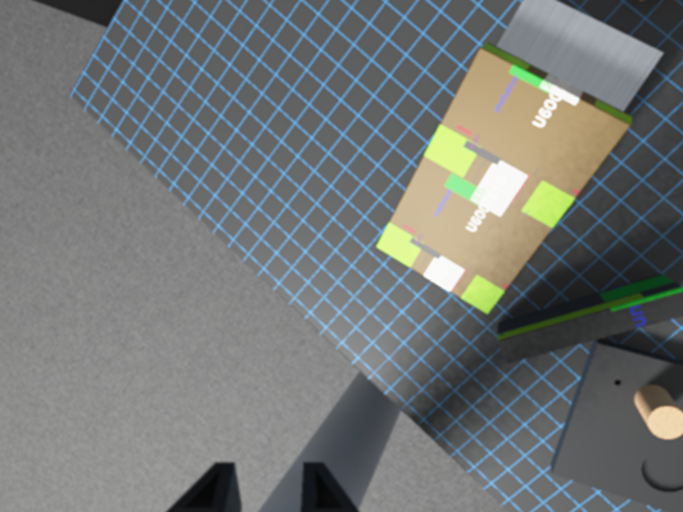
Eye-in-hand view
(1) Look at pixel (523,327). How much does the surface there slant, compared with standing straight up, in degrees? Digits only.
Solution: 1
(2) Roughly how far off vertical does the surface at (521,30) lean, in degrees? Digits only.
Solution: 90
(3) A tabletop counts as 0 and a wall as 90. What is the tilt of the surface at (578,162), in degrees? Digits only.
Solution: 21
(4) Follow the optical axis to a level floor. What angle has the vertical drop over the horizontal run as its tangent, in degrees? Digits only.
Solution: 73
